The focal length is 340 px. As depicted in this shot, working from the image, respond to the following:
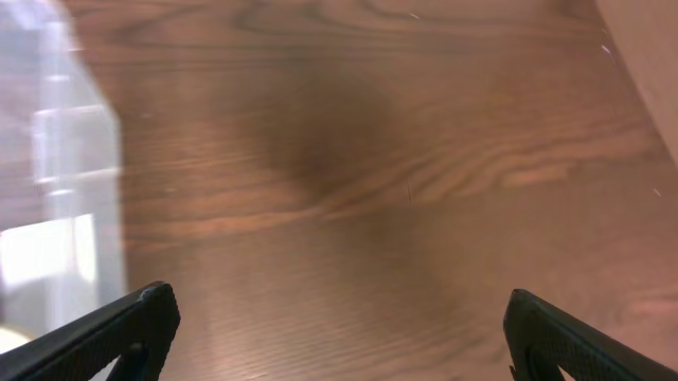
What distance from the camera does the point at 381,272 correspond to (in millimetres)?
357

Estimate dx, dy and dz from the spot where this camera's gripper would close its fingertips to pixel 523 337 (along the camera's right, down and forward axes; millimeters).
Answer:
(47, 2, -10)

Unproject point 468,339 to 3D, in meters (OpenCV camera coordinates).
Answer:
(0.137, 0.155, 0.352)

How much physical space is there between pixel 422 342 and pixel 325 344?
9.8 cm

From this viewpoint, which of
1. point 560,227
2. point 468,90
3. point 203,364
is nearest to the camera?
point 203,364

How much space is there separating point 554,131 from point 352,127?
0.893 feet

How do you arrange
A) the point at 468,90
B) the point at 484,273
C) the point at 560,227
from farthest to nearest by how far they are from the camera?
the point at 468,90
the point at 560,227
the point at 484,273

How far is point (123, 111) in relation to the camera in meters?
0.360

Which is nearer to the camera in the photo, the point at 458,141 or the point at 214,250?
the point at 214,250

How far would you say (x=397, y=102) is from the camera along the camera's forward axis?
420 millimetres

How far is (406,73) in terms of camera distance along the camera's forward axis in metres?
0.434

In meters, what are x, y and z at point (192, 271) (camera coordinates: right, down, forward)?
(-0.137, 0.079, 0.327)

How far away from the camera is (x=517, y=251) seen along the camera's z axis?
390 millimetres

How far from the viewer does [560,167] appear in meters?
0.433

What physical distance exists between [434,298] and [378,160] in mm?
161

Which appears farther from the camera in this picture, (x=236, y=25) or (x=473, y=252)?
(x=236, y=25)

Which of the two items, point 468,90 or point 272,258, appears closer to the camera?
point 272,258

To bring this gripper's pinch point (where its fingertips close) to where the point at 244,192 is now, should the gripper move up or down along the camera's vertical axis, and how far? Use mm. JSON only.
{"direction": "up", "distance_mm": 32}

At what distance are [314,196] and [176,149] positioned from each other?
0.498 ft

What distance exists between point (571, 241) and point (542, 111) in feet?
0.567

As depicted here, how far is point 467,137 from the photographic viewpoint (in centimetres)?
42.2

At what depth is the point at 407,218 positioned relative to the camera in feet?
1.243

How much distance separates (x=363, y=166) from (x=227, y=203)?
15.2 cm

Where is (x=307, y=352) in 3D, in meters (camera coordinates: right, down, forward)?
(-0.027, 0.155, 0.324)

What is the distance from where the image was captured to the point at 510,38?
18.95 inches

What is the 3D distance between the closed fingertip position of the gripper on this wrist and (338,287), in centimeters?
25.9

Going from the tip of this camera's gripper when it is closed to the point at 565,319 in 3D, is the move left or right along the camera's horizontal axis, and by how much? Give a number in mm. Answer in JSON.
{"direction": "right", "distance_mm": 49}
